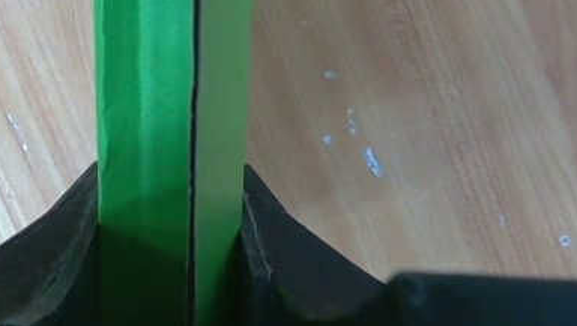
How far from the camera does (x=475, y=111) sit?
177 mm

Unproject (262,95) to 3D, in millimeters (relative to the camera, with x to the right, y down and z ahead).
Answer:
(-8, -18, 176)

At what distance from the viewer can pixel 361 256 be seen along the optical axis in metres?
0.192

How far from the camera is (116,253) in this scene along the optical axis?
9.7 cm

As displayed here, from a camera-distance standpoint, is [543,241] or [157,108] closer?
[157,108]

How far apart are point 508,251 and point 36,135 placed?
136mm

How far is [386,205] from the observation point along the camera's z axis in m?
0.186

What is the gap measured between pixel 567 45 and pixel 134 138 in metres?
0.122

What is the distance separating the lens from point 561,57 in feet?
0.563

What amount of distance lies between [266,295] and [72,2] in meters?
0.123

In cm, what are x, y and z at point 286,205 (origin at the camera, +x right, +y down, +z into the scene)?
(-0.1, 1.2, 18.7)

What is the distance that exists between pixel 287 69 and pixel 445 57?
40mm

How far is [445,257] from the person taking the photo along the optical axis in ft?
0.627

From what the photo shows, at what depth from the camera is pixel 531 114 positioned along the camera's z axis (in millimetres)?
177

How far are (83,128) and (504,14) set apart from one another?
116 millimetres

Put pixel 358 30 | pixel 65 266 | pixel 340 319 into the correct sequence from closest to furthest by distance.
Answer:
pixel 340 319
pixel 65 266
pixel 358 30

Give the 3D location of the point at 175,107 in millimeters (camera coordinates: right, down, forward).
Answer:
(-16, -8, 90)

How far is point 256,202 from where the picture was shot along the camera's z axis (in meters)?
0.115

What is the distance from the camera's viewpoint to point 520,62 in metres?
0.172

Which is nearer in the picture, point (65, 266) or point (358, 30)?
point (65, 266)

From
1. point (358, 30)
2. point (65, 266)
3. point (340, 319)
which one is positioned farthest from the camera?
point (358, 30)

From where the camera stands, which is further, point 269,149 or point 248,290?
point 269,149
